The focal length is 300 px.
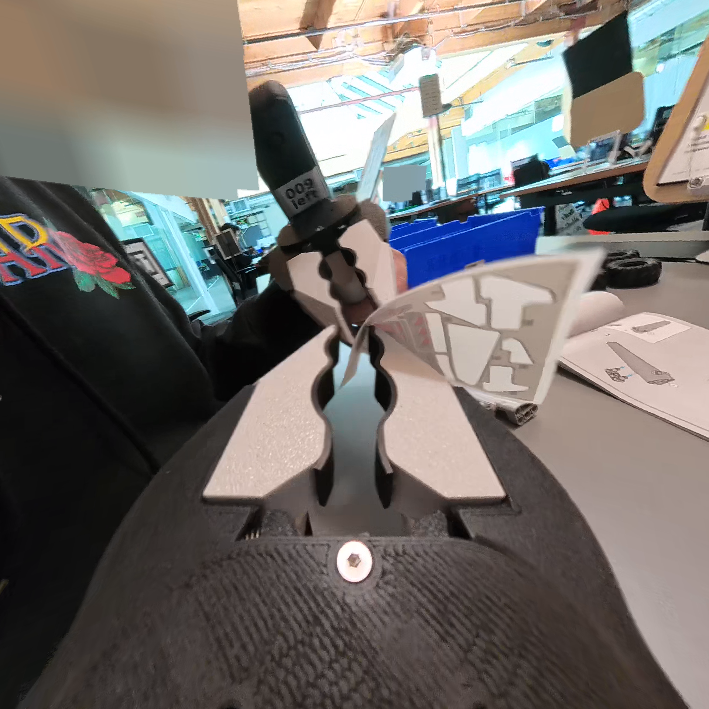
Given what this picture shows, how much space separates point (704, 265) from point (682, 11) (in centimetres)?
709.8

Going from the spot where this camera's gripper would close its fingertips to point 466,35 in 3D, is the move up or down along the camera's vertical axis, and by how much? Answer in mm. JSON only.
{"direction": "up", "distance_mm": 5057}

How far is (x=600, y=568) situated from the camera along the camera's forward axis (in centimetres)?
5.3

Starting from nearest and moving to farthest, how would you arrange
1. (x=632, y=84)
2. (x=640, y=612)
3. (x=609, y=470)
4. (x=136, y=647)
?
(x=136, y=647) < (x=640, y=612) < (x=609, y=470) < (x=632, y=84)

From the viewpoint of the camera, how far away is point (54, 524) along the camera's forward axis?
12.8 centimetres

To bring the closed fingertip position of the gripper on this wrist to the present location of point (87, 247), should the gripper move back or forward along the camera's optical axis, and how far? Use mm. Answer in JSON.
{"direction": "forward", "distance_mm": 84}

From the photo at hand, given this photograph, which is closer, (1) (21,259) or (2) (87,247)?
(1) (21,259)

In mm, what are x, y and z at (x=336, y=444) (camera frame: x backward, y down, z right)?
(-262, 79, -16)

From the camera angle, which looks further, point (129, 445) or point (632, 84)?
point (632, 84)

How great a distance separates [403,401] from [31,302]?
0.223 metres

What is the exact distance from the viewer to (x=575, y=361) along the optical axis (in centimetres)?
26.4

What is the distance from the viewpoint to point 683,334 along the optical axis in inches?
10.34

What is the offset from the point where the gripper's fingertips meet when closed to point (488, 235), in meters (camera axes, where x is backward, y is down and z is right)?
(-0.366, -0.193, 0.233)

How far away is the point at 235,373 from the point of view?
1.102 feet

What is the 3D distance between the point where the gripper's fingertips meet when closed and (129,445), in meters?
0.158

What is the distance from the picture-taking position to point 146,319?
0.819 ft

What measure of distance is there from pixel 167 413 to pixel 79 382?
0.066 meters

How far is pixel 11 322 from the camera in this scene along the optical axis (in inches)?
6.22

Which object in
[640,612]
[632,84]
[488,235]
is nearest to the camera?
[640,612]

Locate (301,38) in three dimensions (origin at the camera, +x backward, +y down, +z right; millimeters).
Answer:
(-4164, -4417, -742)

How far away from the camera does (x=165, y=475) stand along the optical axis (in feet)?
0.220

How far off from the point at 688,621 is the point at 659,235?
69.7cm

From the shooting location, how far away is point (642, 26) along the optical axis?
440.3 cm

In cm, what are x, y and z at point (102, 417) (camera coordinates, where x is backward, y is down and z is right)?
(-17.7, 3.8, -15.1)

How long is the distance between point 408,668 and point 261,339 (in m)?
0.310

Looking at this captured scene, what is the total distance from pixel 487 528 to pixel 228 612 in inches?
1.85

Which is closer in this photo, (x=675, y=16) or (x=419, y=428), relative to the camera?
(x=419, y=428)
